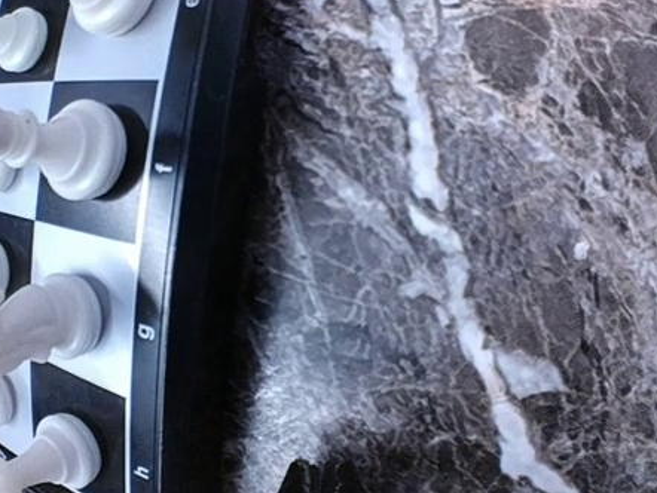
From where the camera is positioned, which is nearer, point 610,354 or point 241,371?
point 610,354

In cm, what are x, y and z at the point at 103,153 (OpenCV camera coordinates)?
(-4.2, -1.7, 8.8)

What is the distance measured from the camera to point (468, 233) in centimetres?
8.9

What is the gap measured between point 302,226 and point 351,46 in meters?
0.036

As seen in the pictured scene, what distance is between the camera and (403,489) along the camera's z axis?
94 mm

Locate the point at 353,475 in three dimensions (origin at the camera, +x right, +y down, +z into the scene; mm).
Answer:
(4, 41, 85)

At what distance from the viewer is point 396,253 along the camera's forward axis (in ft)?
0.305

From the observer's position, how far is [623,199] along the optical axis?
79 mm

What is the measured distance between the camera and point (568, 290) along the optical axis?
0.272 feet

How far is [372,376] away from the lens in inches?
3.76

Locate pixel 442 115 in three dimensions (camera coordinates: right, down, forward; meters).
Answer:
(0.021, -0.024, 0.089)

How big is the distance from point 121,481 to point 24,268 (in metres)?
0.053

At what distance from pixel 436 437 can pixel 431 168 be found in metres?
0.051

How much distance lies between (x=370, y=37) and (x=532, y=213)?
0.045 m

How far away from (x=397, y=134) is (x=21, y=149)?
67 mm

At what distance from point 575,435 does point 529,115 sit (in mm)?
60

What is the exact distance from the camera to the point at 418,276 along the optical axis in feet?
0.301

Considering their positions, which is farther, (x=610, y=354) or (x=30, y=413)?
(x=30, y=413)

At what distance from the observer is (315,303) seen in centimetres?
9.9

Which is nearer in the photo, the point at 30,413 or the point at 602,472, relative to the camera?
the point at 602,472

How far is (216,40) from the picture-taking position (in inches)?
3.36
